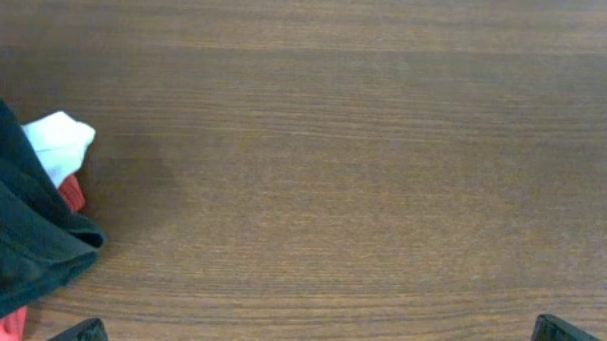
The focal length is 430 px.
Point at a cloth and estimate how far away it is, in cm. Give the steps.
Position in the image: (60, 137)
Endpoints: (50, 115), (79, 168)
Apparent size = √((79 − 50)² + (168 − 115)²) = 60 px
Real size ≈ 5.0 cm
Distance = focal length × real size ÷ apparent size = 430 × 5.0 ÷ 60 = 35.8 cm
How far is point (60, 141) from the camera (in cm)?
35.6
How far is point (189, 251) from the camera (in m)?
0.341
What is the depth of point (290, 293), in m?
0.325
